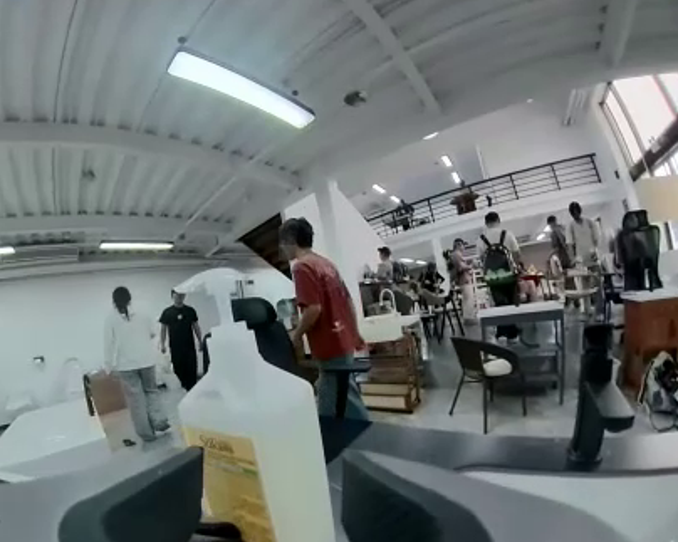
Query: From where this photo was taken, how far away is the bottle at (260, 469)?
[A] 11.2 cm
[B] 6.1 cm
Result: A
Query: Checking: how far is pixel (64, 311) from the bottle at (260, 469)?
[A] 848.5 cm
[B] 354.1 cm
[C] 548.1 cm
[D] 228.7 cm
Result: C
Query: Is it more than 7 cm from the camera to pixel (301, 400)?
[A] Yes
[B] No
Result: A
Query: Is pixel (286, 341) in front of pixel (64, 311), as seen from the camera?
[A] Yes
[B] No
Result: A
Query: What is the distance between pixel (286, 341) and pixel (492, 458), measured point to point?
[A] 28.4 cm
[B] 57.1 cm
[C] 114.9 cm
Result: C
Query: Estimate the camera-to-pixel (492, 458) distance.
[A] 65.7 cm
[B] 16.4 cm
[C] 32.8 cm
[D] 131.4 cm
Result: C
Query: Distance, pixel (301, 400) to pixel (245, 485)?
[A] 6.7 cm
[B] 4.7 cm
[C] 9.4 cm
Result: A
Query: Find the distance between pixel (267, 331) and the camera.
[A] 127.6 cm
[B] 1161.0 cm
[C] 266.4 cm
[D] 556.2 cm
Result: A
